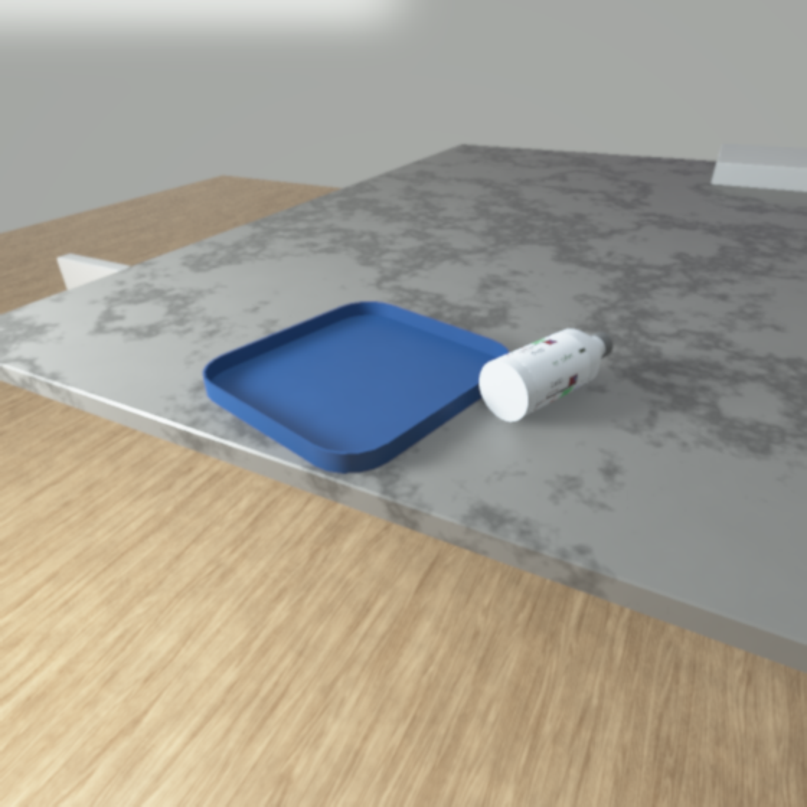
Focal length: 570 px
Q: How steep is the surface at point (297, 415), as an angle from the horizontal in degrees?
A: 0 degrees
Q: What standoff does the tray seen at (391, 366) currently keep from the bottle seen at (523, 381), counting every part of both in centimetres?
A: 0.6 cm
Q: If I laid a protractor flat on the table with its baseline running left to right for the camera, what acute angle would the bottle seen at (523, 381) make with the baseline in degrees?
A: 38 degrees
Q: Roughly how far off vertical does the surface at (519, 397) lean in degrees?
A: 1 degree
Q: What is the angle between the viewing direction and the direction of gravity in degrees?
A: 57 degrees
